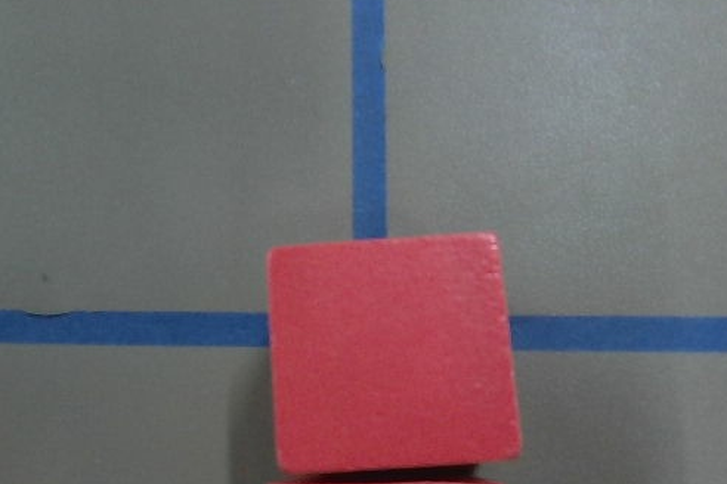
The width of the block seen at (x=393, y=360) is 0.05 m.
